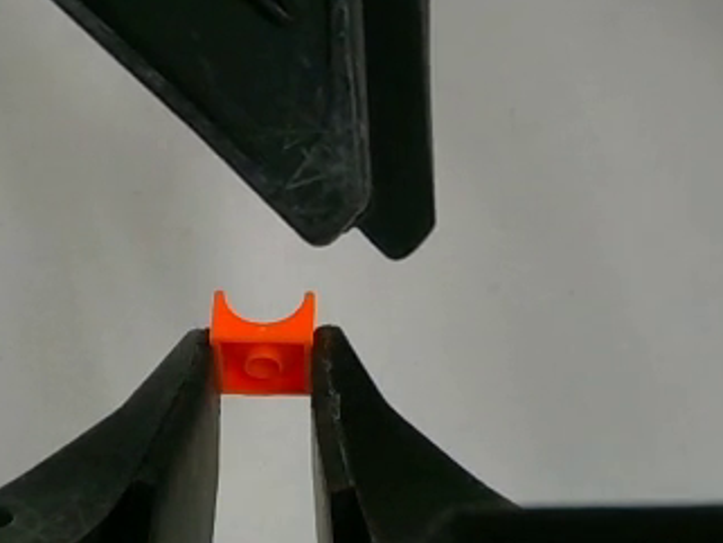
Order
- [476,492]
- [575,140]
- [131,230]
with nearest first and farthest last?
[476,492], [131,230], [575,140]

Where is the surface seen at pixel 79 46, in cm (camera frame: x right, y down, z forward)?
(-15.3, -12.2, 47.0)

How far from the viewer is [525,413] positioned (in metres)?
0.398

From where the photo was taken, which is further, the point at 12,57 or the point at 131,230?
the point at 12,57

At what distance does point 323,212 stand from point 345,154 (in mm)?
10

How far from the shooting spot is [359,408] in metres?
0.106

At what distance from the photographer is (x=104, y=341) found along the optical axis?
403mm

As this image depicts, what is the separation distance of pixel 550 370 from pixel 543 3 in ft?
0.693

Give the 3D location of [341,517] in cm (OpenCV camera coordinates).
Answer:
(-0.2, 2.1, 7.6)

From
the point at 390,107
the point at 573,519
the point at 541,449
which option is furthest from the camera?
the point at 541,449

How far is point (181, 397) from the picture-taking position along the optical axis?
4.28 inches

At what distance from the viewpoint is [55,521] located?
7.2 cm

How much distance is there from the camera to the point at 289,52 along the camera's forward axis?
14.6cm

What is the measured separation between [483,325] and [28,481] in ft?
1.117

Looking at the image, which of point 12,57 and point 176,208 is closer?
point 176,208

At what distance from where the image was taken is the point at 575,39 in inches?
19.02

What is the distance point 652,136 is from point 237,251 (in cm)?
21.8

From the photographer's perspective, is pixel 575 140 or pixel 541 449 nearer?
pixel 541 449

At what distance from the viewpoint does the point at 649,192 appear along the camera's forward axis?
1.463 feet

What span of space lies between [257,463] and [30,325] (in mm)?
125

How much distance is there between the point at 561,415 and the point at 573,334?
0.039 meters

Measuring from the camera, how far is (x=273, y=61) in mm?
147

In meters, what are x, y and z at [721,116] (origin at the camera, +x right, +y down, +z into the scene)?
(0.185, -0.080, 0.466)
